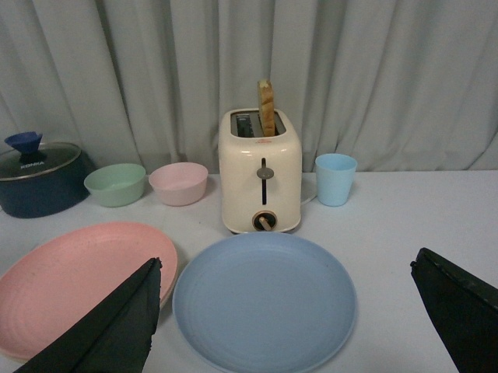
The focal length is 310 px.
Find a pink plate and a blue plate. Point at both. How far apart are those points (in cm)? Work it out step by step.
Pink plate: at (78, 280), depth ≈ 43.3 cm
Blue plate: at (265, 298), depth ≈ 39.9 cm
Gap across the image ≈ 26.2 cm
Depth gap = 43.3 - 39.9 = 3.4 cm
Straight-line distance = sqrt(gap across the image^2 + depth gap^2) = sqrt(26.2^2 + 3.4^2) = 26.4 cm
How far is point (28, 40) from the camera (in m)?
0.543
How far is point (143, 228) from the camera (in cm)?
50.0
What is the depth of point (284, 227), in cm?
49.9
